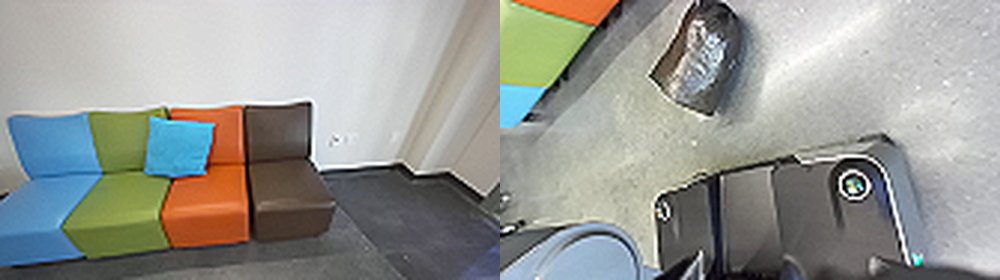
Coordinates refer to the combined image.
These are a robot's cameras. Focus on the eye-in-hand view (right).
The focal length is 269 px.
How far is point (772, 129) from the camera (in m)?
0.892
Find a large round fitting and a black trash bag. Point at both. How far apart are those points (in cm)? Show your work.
Large round fitting: at (852, 185), depth ≈ 47.8 cm
Black trash bag: at (706, 64), depth ≈ 80.5 cm
Gap across the image ≈ 43.9 cm
Depth gap = 80.5 - 47.8 = 32.7 cm
Straight-line distance = √(gap across the image² + depth gap²) = √(43.9² + 32.7²) = 54.7 cm
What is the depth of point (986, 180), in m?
0.603
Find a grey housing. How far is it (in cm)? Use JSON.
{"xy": [585, 255], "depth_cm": 30.4}
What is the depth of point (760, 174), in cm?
67.3
